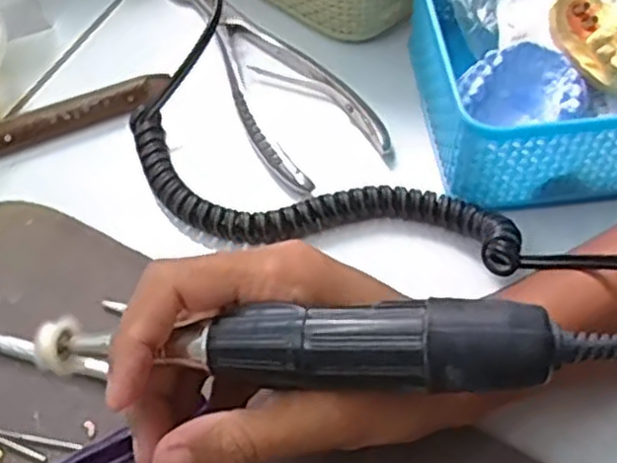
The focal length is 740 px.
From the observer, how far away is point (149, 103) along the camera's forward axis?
0.39 meters

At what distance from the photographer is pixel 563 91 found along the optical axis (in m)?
0.35

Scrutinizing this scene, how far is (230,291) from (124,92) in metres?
0.20

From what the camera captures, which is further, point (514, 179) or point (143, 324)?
point (514, 179)

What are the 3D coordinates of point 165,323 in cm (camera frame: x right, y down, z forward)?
(-4.5, 2.9, 23.6)

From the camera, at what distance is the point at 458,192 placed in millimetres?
355

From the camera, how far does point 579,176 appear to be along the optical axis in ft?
1.14

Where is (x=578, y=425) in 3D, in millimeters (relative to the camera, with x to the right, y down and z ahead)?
(114, 81, 305)

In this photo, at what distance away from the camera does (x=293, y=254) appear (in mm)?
253

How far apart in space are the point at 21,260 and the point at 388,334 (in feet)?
0.68

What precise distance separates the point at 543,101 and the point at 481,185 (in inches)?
2.24

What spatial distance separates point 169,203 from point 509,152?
164mm

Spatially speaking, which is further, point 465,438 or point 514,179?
point 514,179

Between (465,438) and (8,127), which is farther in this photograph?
(8,127)

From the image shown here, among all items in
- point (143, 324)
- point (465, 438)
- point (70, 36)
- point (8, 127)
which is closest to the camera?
point (143, 324)

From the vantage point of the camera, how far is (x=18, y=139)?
1.285 ft

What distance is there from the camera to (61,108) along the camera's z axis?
39.4 cm

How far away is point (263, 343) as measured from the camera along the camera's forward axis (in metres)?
0.23

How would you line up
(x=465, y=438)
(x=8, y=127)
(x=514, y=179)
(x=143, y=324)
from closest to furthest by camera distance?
1. (x=143, y=324)
2. (x=465, y=438)
3. (x=514, y=179)
4. (x=8, y=127)

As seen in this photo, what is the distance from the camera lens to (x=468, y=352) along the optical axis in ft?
0.71

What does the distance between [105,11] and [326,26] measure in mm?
144

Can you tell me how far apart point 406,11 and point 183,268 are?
231 mm

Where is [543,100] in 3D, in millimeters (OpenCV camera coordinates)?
(116, -65, 362)
